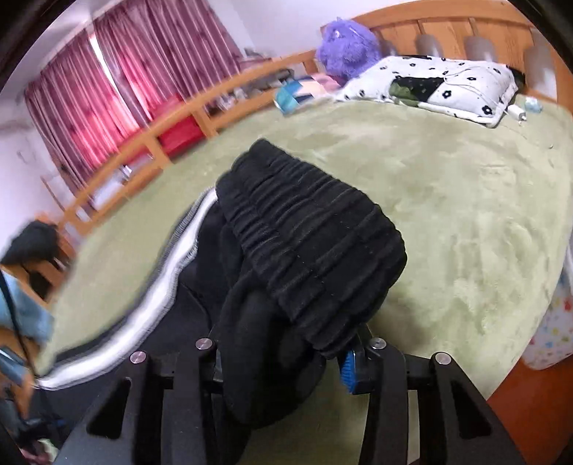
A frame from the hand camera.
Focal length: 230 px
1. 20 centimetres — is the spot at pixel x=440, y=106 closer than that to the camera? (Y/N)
N
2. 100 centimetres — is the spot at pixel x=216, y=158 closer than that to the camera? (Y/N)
Y
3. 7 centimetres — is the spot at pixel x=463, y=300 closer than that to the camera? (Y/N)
N
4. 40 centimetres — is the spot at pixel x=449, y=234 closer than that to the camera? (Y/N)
Y
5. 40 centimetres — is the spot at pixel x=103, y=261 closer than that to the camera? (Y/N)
N
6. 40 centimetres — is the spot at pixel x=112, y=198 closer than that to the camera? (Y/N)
N
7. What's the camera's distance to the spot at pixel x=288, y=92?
about 84.7 centimetres
